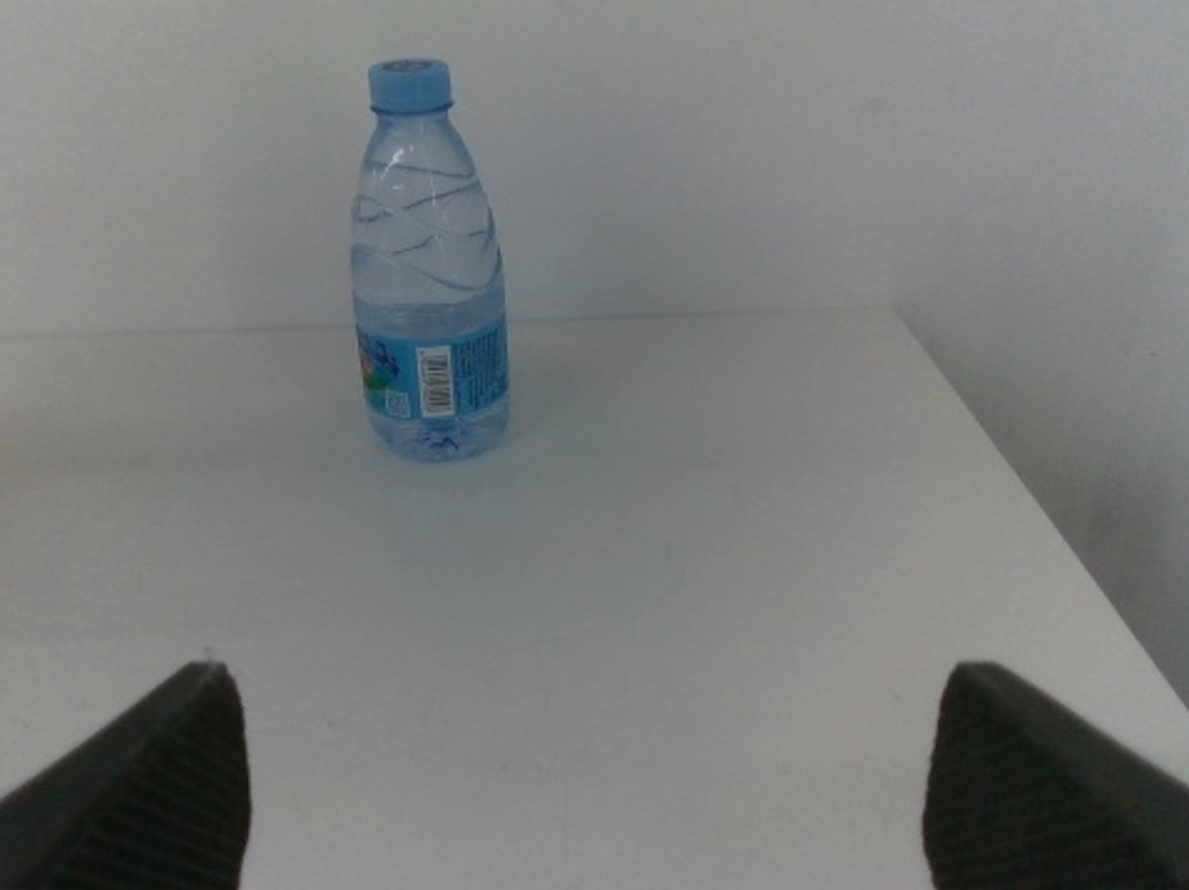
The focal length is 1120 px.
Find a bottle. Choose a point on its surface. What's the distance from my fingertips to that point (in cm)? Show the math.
Where the fingertips would meet: pixel (583, 756), depth ≈ 11.9 cm
Bottle: pixel (426, 259), depth ≈ 46.2 cm
Ahead = object depth - fingertip depth = 46.2 - 11.9 = 34.3 cm
Right of the fingertips ≈ -4.3 cm
Down from the fingertips ≈ -11.2 cm
Distance = sqrt(ahead^2 + right^2 + down^2) = sqrt(34.3^2 + (-4.3)^2 + (-11.2)^2) = 36.3 cm
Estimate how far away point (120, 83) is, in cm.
56.9
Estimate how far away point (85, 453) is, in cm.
52.4
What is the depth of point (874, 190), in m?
0.607
